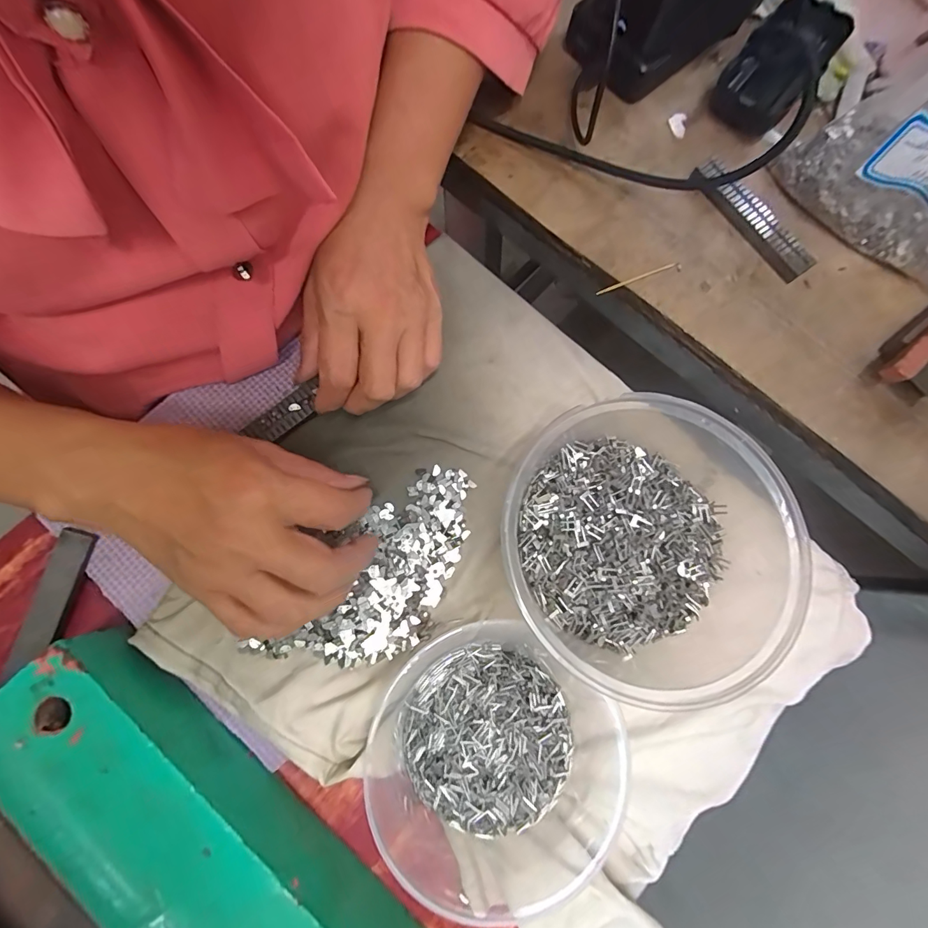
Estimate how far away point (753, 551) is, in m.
0.20
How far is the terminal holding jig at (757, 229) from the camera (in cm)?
28.8
